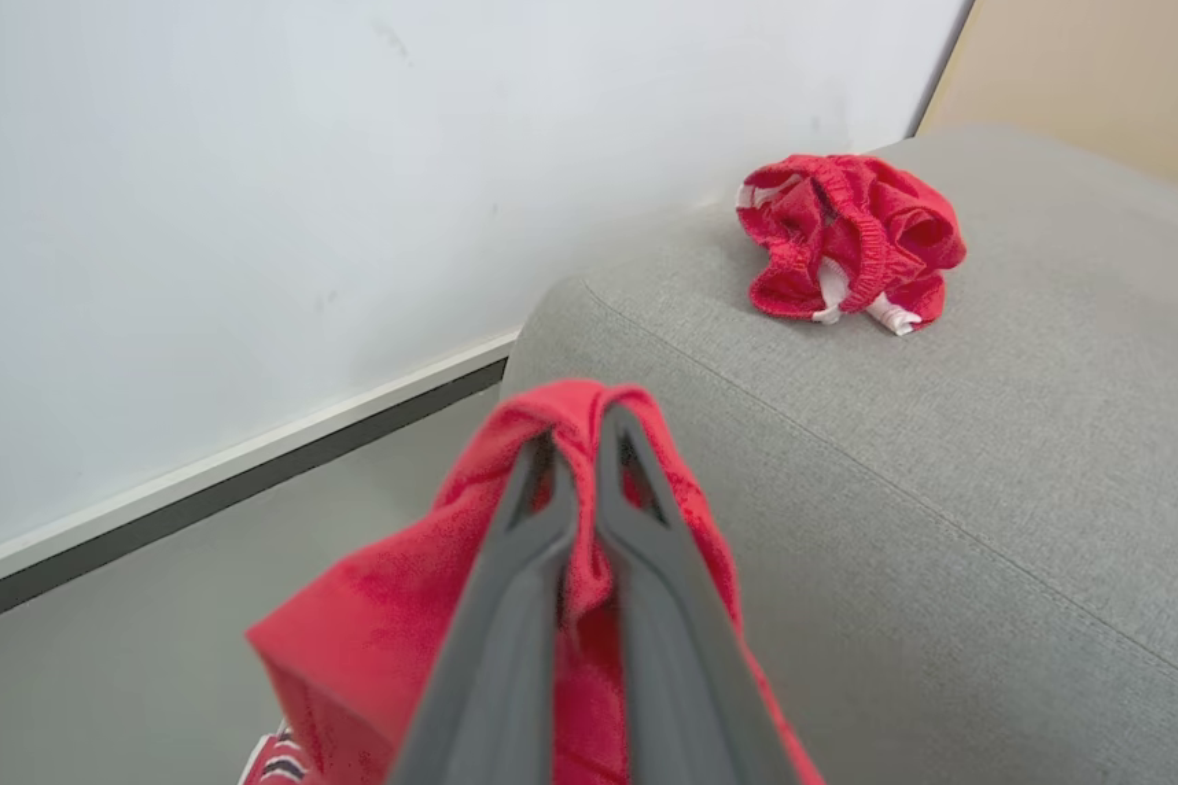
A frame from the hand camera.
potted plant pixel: no potted plant in view
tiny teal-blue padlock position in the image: no tiny teal-blue padlock in view
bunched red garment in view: yes
